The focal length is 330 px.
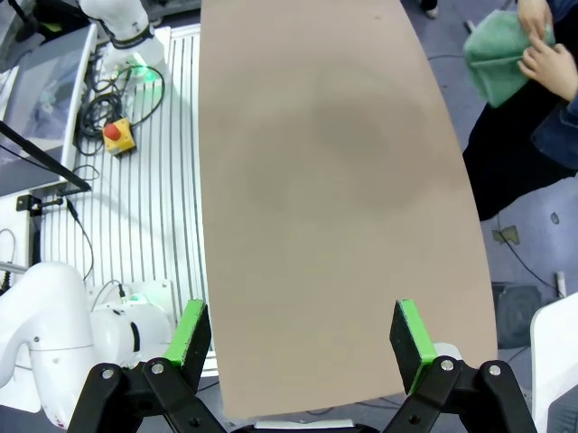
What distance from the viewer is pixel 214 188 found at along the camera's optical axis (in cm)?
65.3

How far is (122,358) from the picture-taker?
47.7cm

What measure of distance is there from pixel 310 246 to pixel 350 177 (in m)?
0.169

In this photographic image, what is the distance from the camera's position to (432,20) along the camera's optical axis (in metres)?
1.946

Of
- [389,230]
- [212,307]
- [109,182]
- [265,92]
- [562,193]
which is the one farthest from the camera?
[562,193]

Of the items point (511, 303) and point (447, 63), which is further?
point (447, 63)

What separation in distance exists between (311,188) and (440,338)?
0.414m

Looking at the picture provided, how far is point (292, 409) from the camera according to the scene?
0.561 metres

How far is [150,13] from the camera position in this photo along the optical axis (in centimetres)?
170.7

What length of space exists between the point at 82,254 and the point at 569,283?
248.1 centimetres

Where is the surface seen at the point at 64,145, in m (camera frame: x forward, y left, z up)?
(0.746, 0.634, 0.218)

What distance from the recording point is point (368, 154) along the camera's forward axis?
682 mm

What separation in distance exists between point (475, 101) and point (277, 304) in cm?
192.7

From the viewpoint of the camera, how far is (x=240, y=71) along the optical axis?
721 mm

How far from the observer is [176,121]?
0.840m

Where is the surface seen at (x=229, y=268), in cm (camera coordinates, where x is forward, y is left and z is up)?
(61.9, 11.8, -8.6)

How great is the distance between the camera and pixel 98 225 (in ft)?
2.513

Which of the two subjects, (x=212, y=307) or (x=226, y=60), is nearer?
(x=212, y=307)

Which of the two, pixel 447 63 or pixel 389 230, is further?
pixel 447 63

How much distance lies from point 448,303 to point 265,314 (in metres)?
0.378

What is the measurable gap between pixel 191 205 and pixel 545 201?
6.728ft

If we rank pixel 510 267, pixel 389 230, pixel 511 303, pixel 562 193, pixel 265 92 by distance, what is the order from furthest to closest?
1. pixel 562 193
2. pixel 510 267
3. pixel 511 303
4. pixel 265 92
5. pixel 389 230

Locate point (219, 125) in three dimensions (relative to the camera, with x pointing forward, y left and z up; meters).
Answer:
(0.686, 0.156, 0.214)
